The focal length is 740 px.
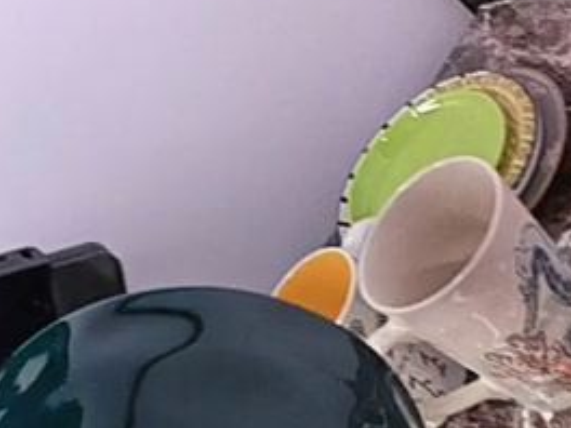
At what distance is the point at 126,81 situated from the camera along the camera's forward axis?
2.222 feet

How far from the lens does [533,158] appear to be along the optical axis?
51.0 centimetres

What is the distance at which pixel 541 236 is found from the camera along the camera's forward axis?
0.358 meters

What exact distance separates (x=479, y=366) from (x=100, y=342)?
1.017ft

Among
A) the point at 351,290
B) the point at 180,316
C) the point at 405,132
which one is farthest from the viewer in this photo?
the point at 405,132

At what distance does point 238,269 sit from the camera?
0.749 meters

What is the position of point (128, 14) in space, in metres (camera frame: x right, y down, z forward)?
(-0.142, -0.189, 0.668)

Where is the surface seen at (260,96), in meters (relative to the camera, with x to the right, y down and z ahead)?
(-0.023, -0.117, 0.731)

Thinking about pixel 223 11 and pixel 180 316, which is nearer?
pixel 180 316

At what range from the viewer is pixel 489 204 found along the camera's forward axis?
0.386m

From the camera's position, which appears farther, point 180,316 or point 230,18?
point 230,18

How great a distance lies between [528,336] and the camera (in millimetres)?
355

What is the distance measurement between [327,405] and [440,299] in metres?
0.250

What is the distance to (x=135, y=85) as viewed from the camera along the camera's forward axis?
0.681 meters

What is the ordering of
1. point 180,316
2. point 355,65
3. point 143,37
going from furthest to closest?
point 355,65 > point 143,37 > point 180,316

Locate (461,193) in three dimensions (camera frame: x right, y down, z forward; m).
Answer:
(0.095, -0.012, 0.396)

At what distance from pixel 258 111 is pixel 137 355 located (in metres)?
0.650

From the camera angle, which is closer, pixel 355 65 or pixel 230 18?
pixel 230 18

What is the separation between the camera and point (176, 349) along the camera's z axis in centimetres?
9.6

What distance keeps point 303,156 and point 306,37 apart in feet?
0.398

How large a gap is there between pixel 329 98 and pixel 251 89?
0.085m

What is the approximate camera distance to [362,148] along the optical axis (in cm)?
78.3
